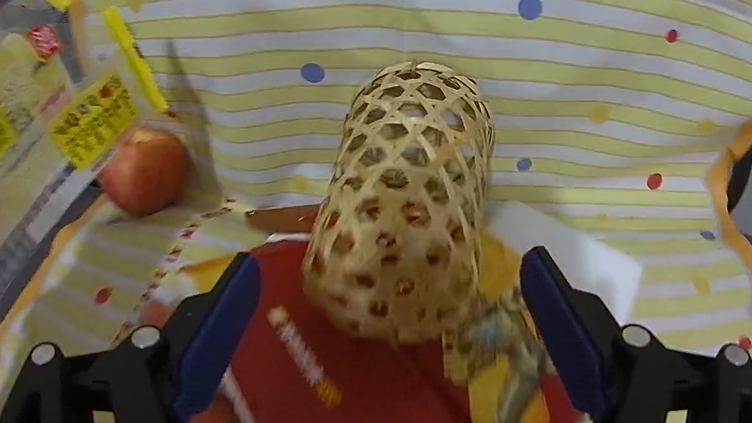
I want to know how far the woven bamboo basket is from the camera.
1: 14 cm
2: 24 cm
1

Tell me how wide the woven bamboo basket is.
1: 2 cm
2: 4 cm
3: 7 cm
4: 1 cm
3

